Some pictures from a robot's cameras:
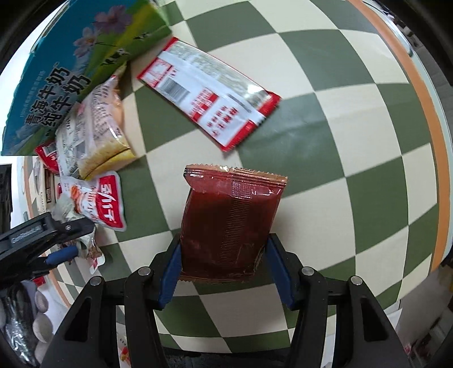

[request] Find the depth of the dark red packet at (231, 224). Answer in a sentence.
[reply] The distance between the lens and the dark red packet at (231, 224) is 9.8 cm.
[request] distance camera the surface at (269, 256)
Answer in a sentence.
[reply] From where the picture was taken, the surface at (269, 256) is about 9.7 cm away.
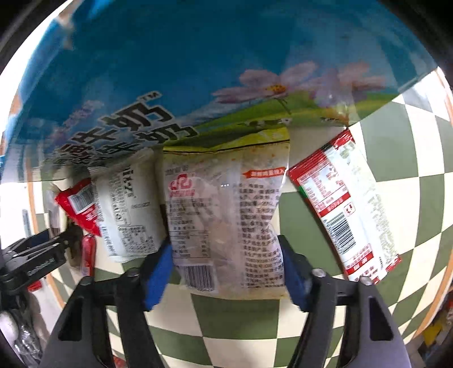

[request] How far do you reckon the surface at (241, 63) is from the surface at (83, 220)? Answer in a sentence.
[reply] The estimated distance from the surface at (83, 220) to the surface at (241, 63) is 18.9 cm.
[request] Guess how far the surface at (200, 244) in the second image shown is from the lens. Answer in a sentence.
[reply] Along the camera's viewing axis, the surface at (200, 244) in the second image shown is 10.7 cm out.
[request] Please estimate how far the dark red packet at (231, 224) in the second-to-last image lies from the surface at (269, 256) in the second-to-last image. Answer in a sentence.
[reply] In the real scene, the dark red packet at (231, 224) in the second-to-last image and the surface at (269, 256) in the second-to-last image are separated by 3.1 cm, point to point.
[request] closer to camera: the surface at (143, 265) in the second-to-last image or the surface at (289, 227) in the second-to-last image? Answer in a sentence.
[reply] The nearer to the camera, of the surface at (143, 265) in the second-to-last image and the surface at (289, 227) in the second-to-last image, is the surface at (289, 227) in the second-to-last image.
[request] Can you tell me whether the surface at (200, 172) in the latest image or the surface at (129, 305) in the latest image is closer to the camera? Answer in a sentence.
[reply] Between the surface at (129, 305) in the latest image and the surface at (200, 172) in the latest image, the nearer to the camera turns out to be the surface at (129, 305) in the latest image.
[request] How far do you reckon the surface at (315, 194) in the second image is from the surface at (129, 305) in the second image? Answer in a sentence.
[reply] A string stretched from the surface at (315, 194) in the second image to the surface at (129, 305) in the second image would measure 12.8 cm.
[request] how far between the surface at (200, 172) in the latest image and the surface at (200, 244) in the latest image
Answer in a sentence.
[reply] From the surface at (200, 172) in the latest image to the surface at (200, 244) in the latest image it is 4.5 cm.
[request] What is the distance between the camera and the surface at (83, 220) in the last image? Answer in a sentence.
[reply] Along the camera's viewing axis, the surface at (83, 220) in the last image is 13.4 cm out.
